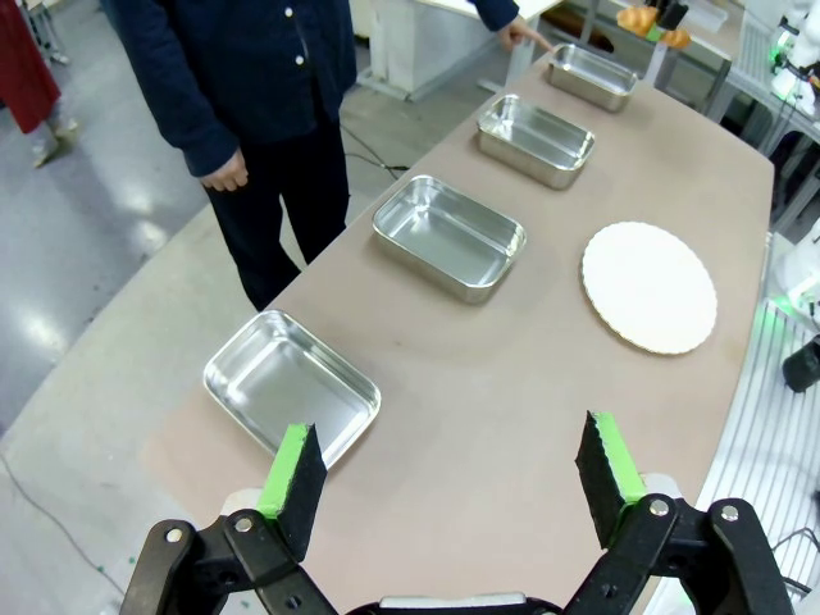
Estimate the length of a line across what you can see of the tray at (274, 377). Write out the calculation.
Physical span ≈ 12.8 cm
Edges: (251, 435), (328, 349)
Span in the image = √((328 - 251)² + (435 - 349)²) = 115 px
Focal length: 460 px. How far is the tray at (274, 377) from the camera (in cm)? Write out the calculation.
Distance from the camera = focal length × physical span / span in the image = 460 × 12.8 / 115 = 51.2 cm
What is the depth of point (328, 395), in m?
0.523
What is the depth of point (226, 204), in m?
0.975
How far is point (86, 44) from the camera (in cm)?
287.8
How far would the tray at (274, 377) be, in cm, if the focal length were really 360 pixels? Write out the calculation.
Distance from the camera = focal length × physical span / span in the image = 360 × 12.8 / 115 = 40.1 cm
